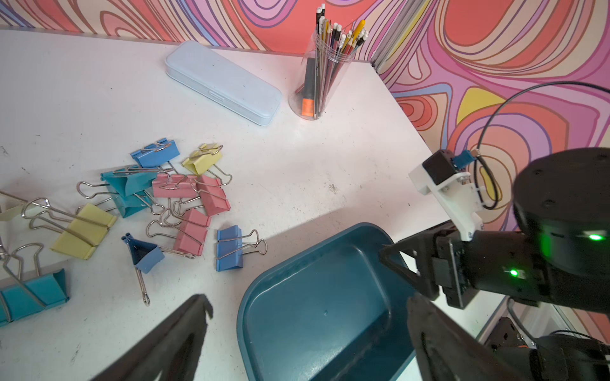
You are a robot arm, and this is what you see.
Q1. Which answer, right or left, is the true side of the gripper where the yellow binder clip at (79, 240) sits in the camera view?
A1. left

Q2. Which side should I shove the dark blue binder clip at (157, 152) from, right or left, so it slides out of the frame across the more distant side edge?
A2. left

